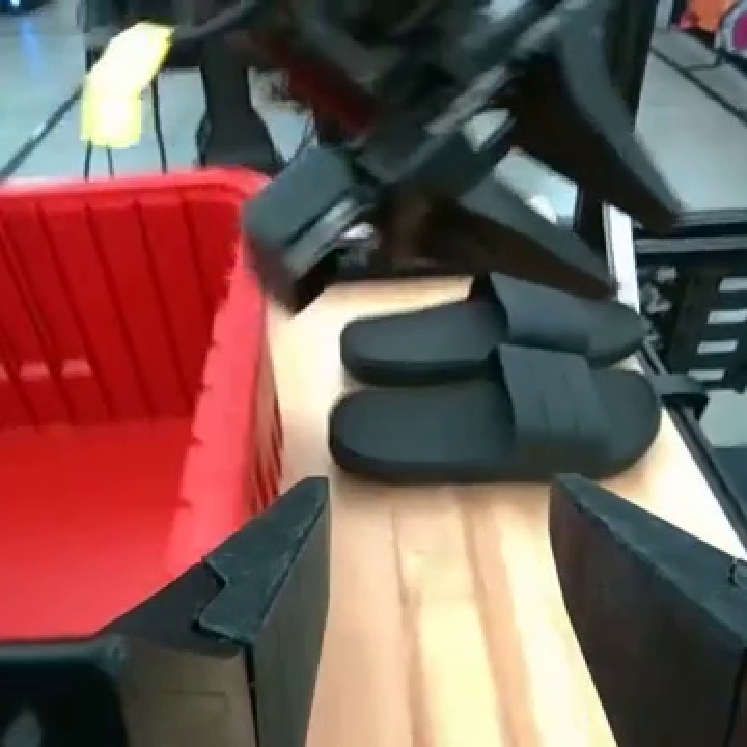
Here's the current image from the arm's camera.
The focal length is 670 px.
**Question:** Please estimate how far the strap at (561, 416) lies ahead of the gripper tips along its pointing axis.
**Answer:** About 34.3 cm

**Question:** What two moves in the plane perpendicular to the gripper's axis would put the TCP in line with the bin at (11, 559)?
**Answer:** Left 26.0 cm and down 21.2 cm

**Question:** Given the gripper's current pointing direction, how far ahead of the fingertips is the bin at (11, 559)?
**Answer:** About 28.5 cm

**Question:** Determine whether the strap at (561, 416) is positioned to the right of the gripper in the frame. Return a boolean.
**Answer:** True

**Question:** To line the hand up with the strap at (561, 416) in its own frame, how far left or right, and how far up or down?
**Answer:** Right 11.7 cm and down 13.1 cm

